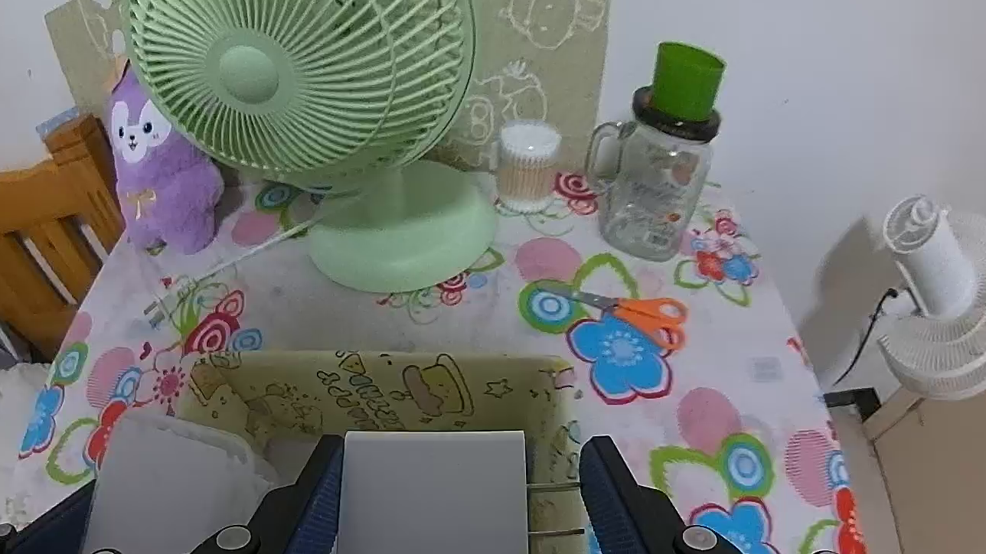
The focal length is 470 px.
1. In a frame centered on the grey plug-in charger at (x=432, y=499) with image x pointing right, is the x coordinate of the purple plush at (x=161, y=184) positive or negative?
negative
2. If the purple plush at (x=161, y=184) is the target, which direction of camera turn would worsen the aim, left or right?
right
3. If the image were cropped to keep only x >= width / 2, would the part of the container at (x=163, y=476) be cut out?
yes
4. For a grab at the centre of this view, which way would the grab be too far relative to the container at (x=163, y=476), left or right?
right
